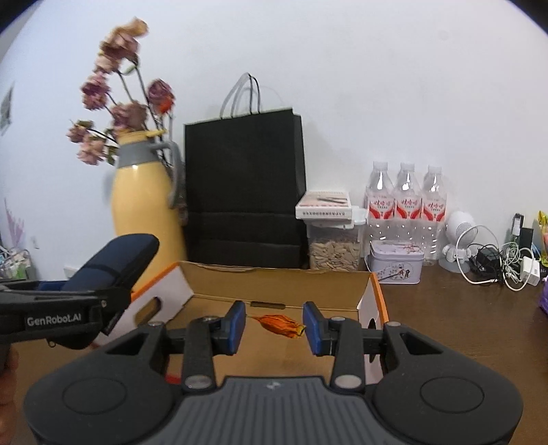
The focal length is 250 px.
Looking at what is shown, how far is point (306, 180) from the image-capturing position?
567 millimetres

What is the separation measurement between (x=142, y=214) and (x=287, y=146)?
0.947ft

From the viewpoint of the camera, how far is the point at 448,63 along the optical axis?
36.9cm

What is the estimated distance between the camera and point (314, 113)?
0.508m

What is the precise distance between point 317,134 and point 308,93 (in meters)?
0.099

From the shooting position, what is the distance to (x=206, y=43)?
0.490 m

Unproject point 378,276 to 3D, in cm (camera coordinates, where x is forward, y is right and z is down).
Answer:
(45.6, 19.7, 5.7)

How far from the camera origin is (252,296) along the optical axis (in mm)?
417

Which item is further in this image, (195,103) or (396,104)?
(195,103)

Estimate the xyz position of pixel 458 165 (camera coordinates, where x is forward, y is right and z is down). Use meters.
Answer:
(0.452, 0.424, -0.187)

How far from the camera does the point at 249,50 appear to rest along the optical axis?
0.480 metres

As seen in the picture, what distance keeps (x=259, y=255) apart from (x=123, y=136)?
1.209 feet

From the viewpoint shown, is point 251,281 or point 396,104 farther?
point 396,104

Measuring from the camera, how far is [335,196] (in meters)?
0.504

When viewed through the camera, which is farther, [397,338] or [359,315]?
[359,315]

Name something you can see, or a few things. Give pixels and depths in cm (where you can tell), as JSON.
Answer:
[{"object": "small orange dried flower bud", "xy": [279, 325]}, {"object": "open cardboard box", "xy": [274, 291], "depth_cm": 40.1}]

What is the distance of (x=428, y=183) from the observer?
1.549 feet
